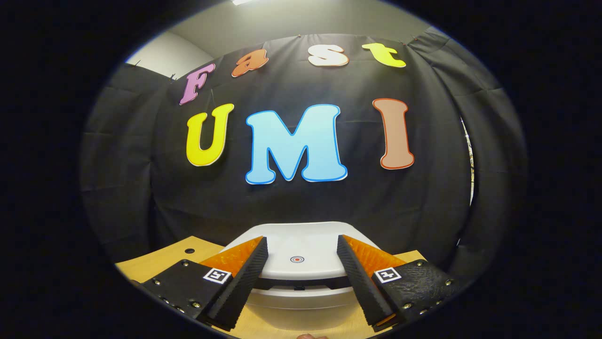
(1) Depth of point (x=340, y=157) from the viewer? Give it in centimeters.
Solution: Roughly 46.9 centimeters.
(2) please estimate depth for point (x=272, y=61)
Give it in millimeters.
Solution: Roughly 510 millimeters from the viewpoint.
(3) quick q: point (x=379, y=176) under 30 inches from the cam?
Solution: yes
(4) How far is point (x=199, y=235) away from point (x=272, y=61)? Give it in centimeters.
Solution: Around 104.9 centimeters.
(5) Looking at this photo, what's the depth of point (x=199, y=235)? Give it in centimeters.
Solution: Its depth is about 58.9 centimeters.
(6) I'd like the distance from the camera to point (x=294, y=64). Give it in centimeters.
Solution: Around 49.5 centimeters.
